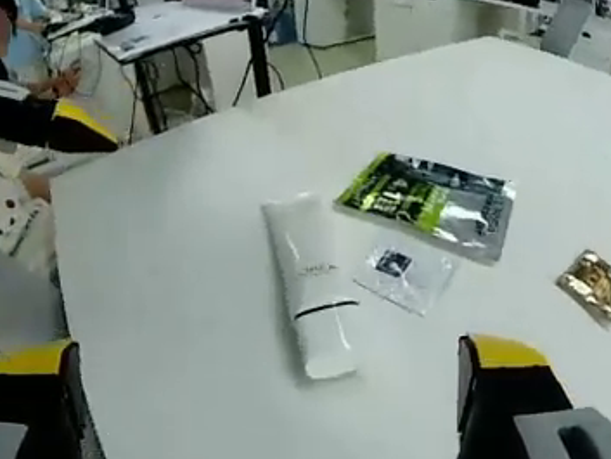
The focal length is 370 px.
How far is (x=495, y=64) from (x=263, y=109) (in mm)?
547

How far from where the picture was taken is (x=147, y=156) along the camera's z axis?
0.45 metres

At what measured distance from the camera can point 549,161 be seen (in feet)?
1.23

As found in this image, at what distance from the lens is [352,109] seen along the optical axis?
510mm

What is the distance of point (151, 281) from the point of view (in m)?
0.28

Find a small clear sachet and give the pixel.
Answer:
(404,269)

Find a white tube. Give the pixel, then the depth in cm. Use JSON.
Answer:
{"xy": [312, 286], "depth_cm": 23.3}

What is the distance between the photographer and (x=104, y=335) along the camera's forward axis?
0.779ft

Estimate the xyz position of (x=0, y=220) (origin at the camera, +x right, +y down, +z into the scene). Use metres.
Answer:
(-0.524, 0.004, 0.474)

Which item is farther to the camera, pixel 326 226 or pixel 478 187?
pixel 478 187

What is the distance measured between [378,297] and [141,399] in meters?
0.18

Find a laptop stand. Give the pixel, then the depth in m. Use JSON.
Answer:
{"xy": [173, 28], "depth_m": 0.529}

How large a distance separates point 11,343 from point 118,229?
167mm

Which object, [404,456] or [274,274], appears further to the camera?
[274,274]

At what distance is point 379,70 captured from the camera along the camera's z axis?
2.134 ft

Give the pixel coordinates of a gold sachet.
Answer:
(596, 283)

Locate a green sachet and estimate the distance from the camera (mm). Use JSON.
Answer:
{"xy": [431, 200], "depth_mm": 332}

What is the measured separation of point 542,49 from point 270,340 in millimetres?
2202

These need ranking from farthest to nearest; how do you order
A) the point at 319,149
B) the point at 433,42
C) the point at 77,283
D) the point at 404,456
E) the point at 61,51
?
the point at 433,42, the point at 61,51, the point at 319,149, the point at 77,283, the point at 404,456

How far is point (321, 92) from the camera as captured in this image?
570mm

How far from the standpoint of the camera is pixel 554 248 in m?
0.27

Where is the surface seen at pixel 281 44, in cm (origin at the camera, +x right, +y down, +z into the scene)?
(-23.8, -202.4, 364.8)
